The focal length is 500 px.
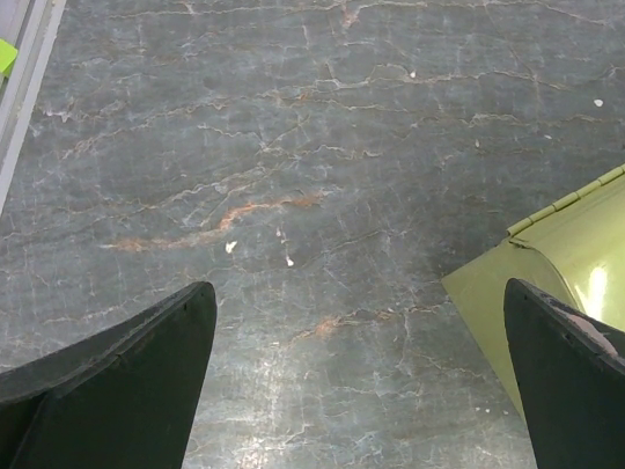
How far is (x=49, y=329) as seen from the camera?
0.397 metres

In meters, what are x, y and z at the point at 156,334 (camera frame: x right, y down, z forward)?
(-0.032, 0.021, 0.109)

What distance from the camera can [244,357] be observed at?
381mm

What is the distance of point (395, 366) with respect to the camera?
0.370 meters

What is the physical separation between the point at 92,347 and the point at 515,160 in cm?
36.7

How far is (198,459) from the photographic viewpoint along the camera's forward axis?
0.370m

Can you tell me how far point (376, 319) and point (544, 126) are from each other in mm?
210

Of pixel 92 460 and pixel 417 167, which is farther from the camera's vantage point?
pixel 417 167

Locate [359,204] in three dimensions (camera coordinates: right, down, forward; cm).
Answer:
(3.8, -2.4, 39.5)

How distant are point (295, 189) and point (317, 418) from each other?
6.87 inches

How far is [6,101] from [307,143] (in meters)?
0.275

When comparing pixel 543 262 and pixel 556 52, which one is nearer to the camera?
pixel 543 262

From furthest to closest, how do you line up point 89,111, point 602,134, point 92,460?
point 89,111 > point 602,134 > point 92,460

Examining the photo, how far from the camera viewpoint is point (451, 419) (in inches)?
14.14

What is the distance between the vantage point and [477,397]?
0.360m

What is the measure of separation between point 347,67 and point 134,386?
36.6 cm

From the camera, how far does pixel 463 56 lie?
1.353 ft

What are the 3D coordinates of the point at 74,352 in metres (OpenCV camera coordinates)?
(-0.044, 0.022, 0.097)

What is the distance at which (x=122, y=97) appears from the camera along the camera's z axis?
16.86 inches

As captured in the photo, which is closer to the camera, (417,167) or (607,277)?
(607,277)

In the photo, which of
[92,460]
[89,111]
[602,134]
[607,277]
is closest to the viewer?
[92,460]

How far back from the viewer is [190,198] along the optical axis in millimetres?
407

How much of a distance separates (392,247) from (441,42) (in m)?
0.183
